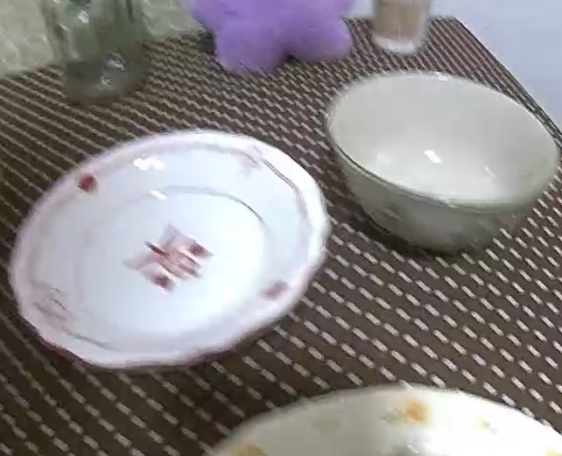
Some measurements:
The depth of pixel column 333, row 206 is 339 mm.
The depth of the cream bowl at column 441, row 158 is 322 mm.
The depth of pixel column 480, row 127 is 310 mm.
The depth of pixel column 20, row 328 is 282 mm.
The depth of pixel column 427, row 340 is 264 mm.
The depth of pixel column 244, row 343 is 269 mm.
